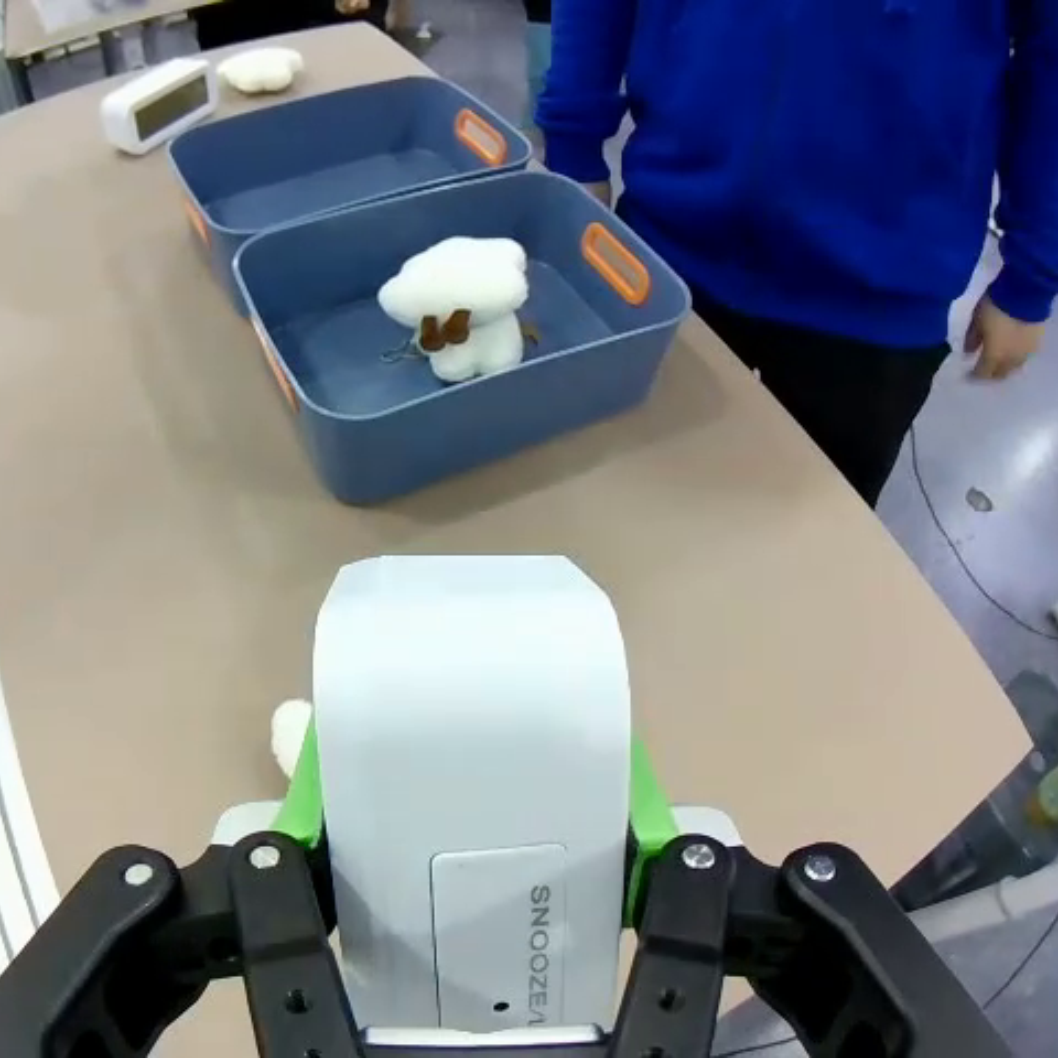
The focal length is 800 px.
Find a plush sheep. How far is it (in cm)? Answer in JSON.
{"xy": [461, 287], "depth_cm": 49.5}
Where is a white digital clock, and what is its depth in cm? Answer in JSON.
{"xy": [159, 104], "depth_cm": 73.6}
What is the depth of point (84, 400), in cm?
56.3
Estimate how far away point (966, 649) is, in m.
0.48
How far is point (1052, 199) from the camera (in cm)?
49.9
